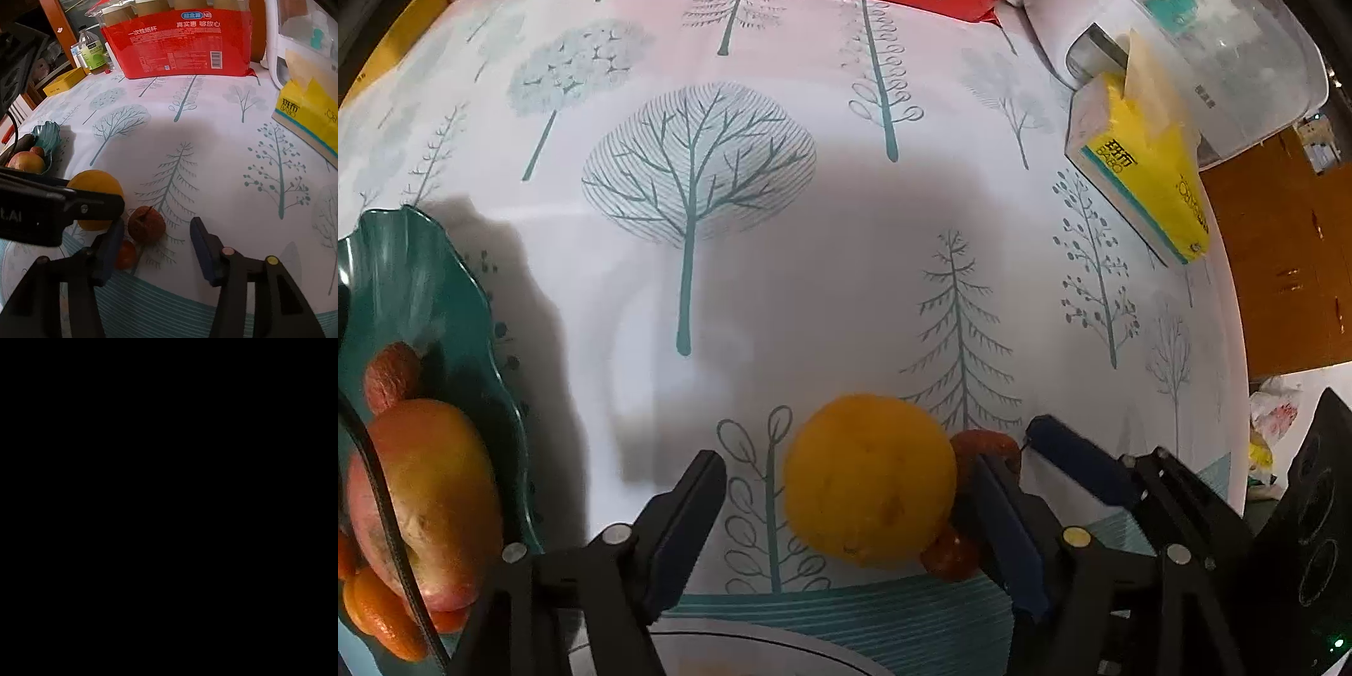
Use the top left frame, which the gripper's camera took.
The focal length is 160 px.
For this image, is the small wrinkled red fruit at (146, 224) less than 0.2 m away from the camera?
Yes

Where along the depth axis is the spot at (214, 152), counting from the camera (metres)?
0.168 m

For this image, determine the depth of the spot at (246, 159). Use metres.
0.157 m

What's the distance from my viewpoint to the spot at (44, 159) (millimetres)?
204 mm

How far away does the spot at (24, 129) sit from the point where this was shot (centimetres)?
35.6 cm

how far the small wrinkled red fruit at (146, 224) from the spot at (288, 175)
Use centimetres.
15.3 cm

